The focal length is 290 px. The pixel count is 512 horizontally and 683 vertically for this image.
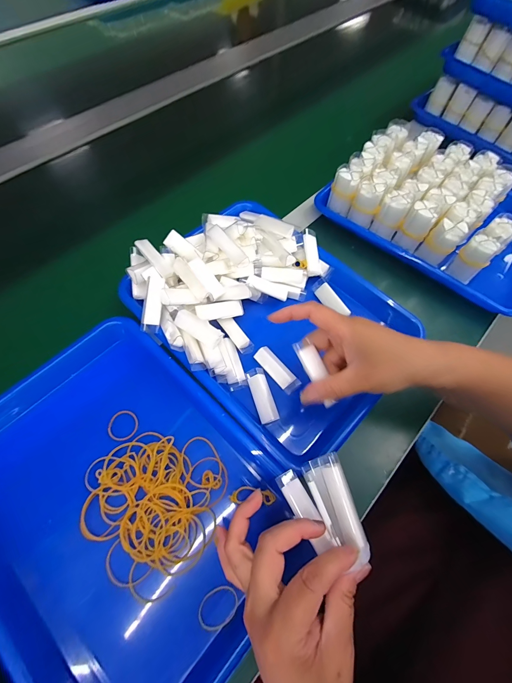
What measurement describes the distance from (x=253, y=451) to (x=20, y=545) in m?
0.241

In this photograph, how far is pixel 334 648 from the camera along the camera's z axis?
17.9cm

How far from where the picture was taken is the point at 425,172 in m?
0.406

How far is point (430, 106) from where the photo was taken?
0.548 metres

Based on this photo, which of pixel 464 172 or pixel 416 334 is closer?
pixel 416 334

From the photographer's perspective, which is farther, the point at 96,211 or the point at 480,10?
the point at 96,211

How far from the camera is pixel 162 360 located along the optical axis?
32.7 cm

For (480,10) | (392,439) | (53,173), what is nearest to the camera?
(392,439)

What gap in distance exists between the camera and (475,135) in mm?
528

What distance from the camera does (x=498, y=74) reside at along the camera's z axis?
463mm

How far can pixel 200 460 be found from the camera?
0.304m

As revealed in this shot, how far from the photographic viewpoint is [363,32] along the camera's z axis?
124.5 cm

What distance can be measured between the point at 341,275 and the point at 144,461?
334 mm

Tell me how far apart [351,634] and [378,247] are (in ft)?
1.390

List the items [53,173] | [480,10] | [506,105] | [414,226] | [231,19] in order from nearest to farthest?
1. [414,226]
2. [480,10]
3. [506,105]
4. [231,19]
5. [53,173]

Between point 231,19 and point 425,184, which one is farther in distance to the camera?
point 231,19

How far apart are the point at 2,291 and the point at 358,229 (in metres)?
2.430

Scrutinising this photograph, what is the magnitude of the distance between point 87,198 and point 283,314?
2481mm

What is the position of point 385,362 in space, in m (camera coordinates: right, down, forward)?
(0.104, 0.017, 0.232)

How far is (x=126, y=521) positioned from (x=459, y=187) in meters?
0.574

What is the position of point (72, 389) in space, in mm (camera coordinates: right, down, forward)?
(-248, 65, 386)

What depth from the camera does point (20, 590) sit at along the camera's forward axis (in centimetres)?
25.1

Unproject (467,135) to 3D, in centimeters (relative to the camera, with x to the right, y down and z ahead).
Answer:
(39.4, -38.4, 53.6)
